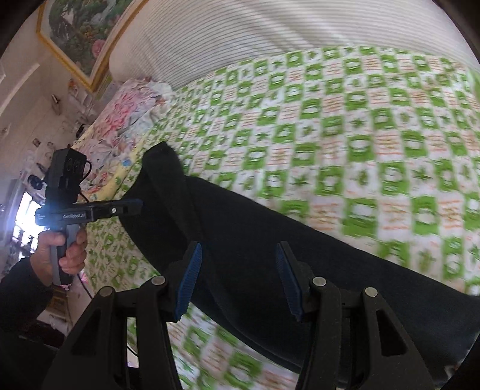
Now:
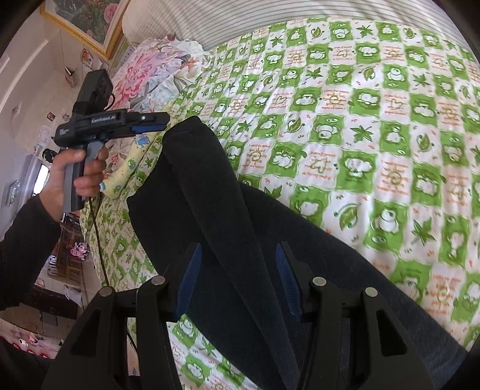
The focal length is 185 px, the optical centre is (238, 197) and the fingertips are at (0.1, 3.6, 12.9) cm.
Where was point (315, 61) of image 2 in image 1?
[241, 94]
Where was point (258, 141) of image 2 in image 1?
[201, 152]
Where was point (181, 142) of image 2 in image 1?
[154, 159]
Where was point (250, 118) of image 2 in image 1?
[198, 139]
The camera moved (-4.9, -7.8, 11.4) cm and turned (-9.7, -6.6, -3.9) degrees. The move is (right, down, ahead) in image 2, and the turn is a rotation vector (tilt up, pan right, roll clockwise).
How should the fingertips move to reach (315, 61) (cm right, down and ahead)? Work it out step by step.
In image 1: (241, 94)
Lens distortion: too large to triangulate
Depth ≈ 19.8 cm
Right of the camera ≈ 11.2 cm
Down from the camera ≈ -19.9 cm
Offset = (right, down, depth) − fingertips = (11.2, -19.9, 19.8) − (0.1, 3.6, 12.9) = (11.1, -23.5, 6.9) cm
If I closed now, would that point be between the fingertips? no
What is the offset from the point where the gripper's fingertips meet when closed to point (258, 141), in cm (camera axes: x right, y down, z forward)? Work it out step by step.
In image 1: (201, 152)
Lens distortion: too large to triangulate
Depth ≈ 22.1 cm
Right of the camera ≈ 2.4 cm
Down from the camera ≈ -7.0 cm
Offset = (right, down, depth) − fingertips = (2.4, -7.0, 22.1) − (0.1, 3.6, 12.9) = (2.3, -10.6, 9.2) cm
If I closed now, would that point be between the fingertips? no
